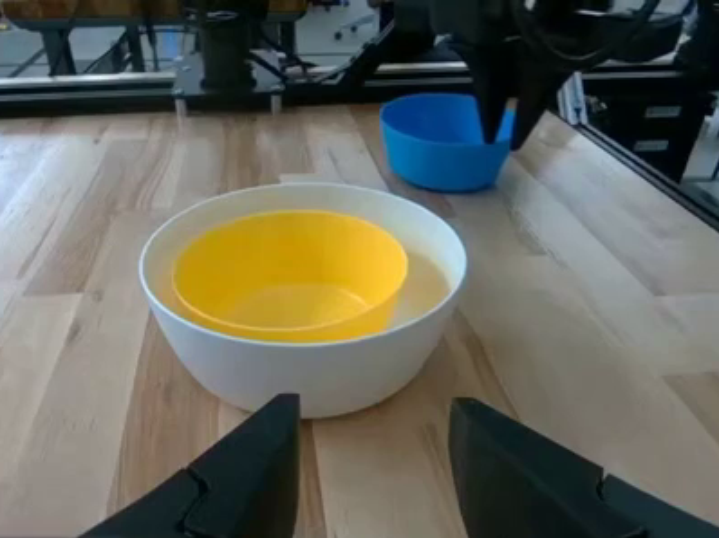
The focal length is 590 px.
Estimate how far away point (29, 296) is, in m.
0.377
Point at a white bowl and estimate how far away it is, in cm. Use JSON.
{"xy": [344, 372], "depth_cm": 25.4}
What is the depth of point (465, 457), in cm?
9.6
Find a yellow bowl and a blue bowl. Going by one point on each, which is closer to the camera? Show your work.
Yellow bowl: at (288, 277), depth ~ 36.4 cm
Blue bowl: at (439, 156), depth ~ 46.1 cm
Depths: 36.4 < 46.1
Closer to the camera: yellow bowl
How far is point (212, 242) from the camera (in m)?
0.333
